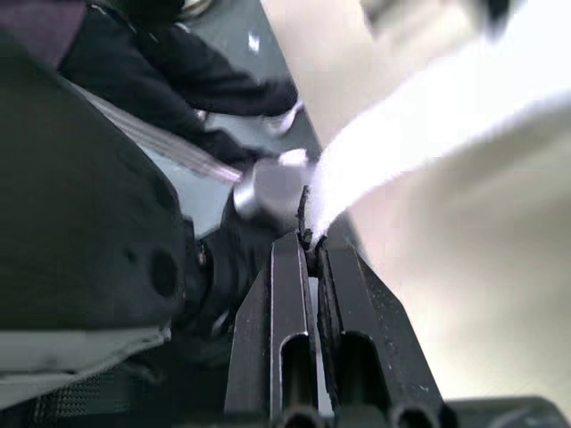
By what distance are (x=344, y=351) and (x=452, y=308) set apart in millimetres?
133

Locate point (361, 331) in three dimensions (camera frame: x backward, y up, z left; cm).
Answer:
(-6.2, -2.0, -1.3)

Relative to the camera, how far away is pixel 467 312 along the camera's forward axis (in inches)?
6.62

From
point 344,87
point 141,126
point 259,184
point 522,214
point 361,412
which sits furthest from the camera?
point 141,126

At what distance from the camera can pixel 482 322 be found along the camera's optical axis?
16.3cm

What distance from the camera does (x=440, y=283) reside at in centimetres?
17.9

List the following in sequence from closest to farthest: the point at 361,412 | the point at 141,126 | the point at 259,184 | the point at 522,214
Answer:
1. the point at 361,412
2. the point at 522,214
3. the point at 259,184
4. the point at 141,126

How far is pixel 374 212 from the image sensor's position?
213mm

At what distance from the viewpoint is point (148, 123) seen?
86.7 centimetres

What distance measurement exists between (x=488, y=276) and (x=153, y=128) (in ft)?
2.87

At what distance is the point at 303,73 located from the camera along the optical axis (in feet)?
0.96

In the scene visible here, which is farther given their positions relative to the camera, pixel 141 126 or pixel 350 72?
pixel 141 126

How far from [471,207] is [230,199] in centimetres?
30.4

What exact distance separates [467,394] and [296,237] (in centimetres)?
12.9

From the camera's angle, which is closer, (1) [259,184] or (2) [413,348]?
(2) [413,348]

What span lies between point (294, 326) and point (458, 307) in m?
0.14

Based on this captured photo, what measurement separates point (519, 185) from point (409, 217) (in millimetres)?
56

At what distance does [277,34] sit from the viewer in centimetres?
32.9

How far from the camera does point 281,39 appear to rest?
1.061ft

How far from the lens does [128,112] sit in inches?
32.53

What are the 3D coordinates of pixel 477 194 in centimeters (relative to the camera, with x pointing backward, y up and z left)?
(-18.3, 1.2, -10.1)

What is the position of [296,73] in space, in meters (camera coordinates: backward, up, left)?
(-0.296, 0.123, -0.009)
